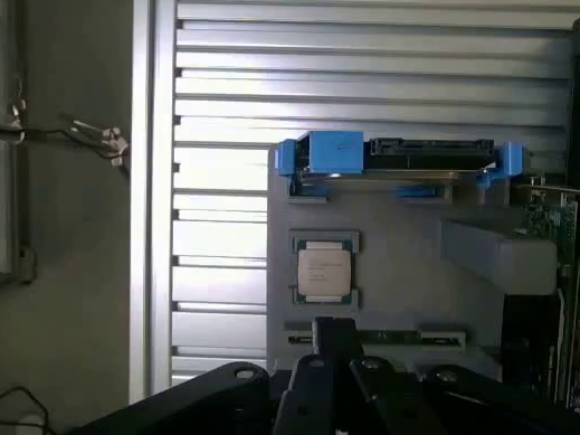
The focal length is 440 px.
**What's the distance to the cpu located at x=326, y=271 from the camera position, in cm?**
Looks like 35.5 centimeters.

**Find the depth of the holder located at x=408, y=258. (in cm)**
Around 36.3 centimeters.

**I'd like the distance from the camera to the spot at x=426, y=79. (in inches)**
14.1 inches from the camera.

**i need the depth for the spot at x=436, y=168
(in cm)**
The camera is 21.3 centimeters from the spot at x=436, y=168.

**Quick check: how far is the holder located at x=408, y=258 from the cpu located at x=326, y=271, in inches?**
About 2.7 inches apart.

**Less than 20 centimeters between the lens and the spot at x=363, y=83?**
nope

